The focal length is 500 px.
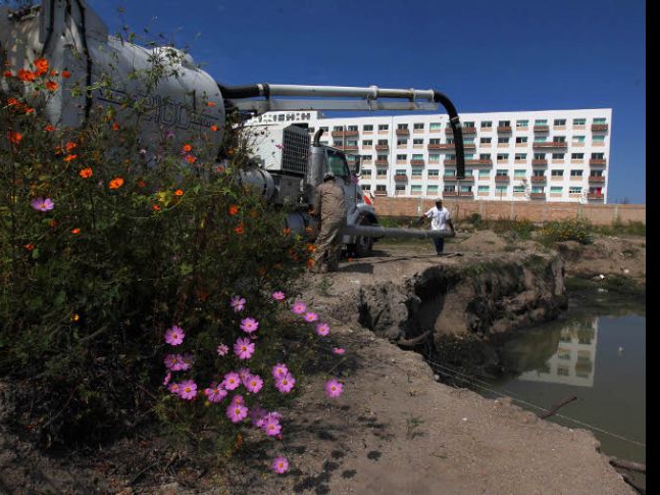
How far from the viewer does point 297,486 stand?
8.24 feet

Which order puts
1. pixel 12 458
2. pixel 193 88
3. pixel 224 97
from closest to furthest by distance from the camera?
pixel 12 458
pixel 193 88
pixel 224 97

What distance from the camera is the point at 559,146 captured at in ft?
202

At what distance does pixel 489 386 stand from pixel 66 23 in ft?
25.8

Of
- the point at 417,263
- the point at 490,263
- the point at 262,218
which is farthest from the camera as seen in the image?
the point at 490,263

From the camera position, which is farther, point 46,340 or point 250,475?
point 250,475

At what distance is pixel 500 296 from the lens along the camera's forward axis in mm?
12553

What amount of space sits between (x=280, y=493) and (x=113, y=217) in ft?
5.08

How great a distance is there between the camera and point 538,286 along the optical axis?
14.4m

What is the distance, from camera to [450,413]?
3619mm

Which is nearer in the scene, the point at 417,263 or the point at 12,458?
the point at 12,458

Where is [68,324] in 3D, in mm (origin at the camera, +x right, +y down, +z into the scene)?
(-1176, 344, 2216)

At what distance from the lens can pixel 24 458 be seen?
6.83ft

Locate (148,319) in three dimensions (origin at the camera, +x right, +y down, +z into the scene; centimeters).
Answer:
(-97, 39, 263)

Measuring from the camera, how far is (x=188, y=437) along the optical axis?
2.53 meters

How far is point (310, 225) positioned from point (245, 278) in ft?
22.5

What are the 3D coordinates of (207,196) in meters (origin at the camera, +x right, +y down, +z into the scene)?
(-0.64, -0.27, 2.61)

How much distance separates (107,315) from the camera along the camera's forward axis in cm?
239

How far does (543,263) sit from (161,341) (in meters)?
14.7

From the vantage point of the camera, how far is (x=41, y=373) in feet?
7.32

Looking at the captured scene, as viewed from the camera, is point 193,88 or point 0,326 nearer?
point 0,326

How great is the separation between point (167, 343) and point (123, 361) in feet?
0.77

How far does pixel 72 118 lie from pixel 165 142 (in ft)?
7.72
